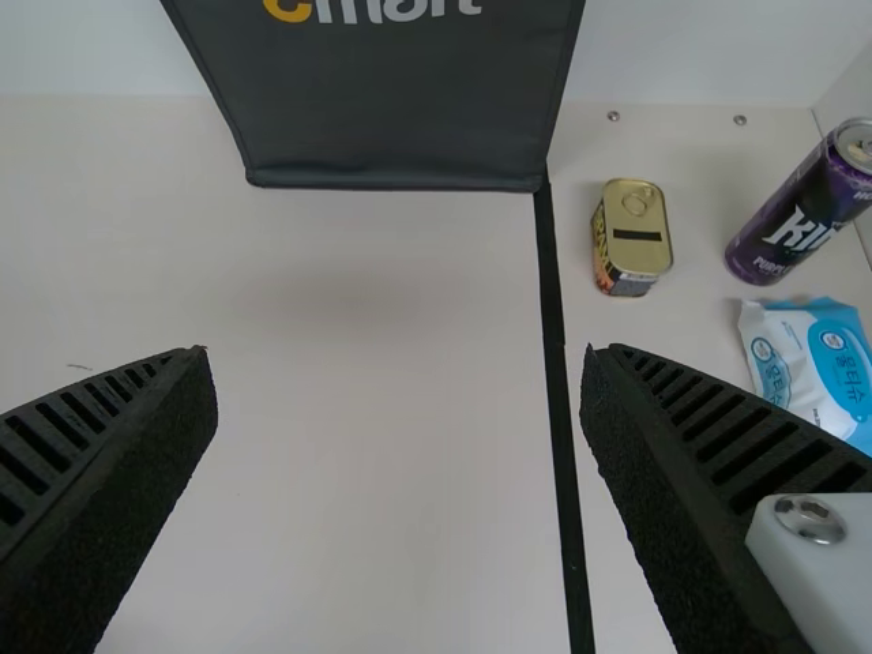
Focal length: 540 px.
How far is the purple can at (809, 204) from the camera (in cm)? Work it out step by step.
Real span: about 5.6 cm
Endpoints: (785, 180), (837, 232)
Apparent span = sqrt((837 - 785)^2 + (232 - 180)^2) = 74 px
Distance from the camera = focal length * real span / apparent span = 540 * 5.6 / 74 = 40.9 cm
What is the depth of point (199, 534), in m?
0.40
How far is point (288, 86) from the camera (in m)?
0.43
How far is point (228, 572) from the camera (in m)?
0.39
